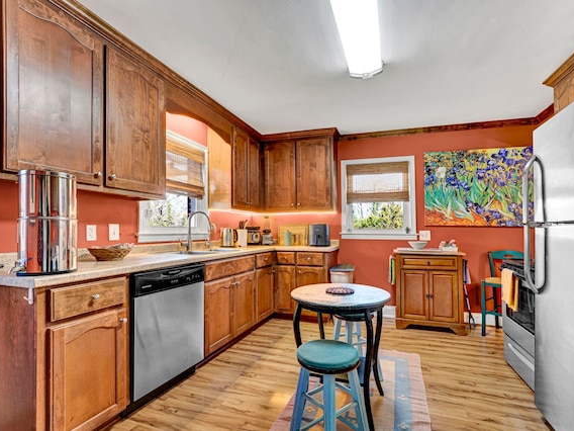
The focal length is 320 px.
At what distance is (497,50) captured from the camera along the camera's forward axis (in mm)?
2318

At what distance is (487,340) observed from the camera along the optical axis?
328 cm

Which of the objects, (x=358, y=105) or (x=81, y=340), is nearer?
(x=81, y=340)

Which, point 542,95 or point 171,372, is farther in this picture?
point 542,95

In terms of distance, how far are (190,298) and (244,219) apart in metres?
2.22

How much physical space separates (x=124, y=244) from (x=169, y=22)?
159 cm

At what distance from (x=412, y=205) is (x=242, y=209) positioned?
2.27 meters

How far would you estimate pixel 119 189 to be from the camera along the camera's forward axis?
2268mm

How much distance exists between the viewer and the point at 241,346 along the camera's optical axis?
10.4 ft

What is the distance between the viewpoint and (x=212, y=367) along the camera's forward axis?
2.70 meters

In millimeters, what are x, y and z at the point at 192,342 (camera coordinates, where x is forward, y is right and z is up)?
(2480, -734, -988)

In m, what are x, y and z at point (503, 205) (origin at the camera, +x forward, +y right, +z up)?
(3.83, 2.67, 0.12)

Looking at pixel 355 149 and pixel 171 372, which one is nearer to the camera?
pixel 171 372

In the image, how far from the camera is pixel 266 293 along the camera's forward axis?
3.87m

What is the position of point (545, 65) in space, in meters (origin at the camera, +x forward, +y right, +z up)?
(2.55, 2.12, 1.23)

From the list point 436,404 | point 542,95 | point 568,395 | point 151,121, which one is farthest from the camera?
point 542,95

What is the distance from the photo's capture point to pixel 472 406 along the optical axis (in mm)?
2070

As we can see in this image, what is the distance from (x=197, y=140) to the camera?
3642 mm

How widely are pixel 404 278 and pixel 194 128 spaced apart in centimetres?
298

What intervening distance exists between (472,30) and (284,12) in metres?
1.27

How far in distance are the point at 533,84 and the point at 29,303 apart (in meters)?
4.07

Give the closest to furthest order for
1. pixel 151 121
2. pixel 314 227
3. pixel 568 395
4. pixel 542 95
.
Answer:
pixel 568 395, pixel 151 121, pixel 542 95, pixel 314 227

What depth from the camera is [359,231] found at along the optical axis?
4472 millimetres
